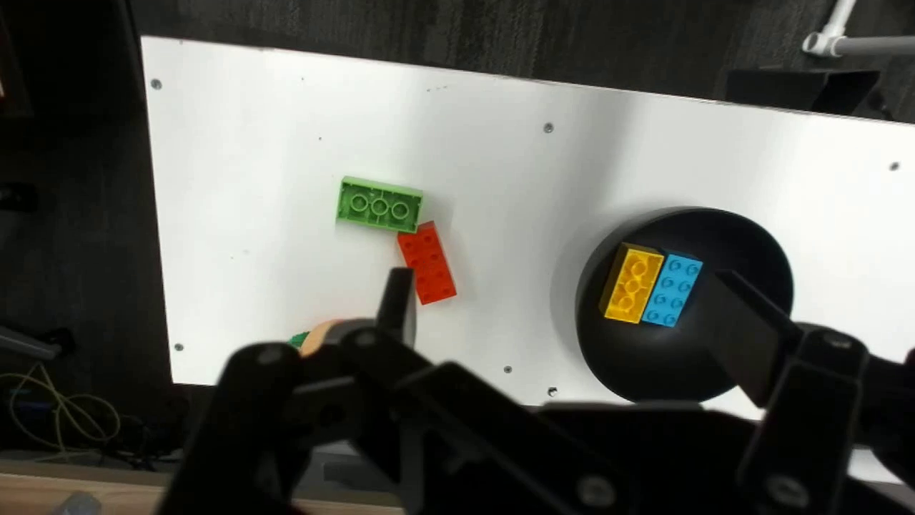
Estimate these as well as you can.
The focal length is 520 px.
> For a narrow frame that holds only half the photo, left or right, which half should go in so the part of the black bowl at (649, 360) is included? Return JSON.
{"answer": "right"}
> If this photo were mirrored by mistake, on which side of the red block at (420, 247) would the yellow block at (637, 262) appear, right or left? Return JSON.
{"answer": "left"}
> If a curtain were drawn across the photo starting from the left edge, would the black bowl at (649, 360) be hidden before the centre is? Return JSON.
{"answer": "no"}
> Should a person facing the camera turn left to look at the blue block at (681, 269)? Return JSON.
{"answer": "yes"}
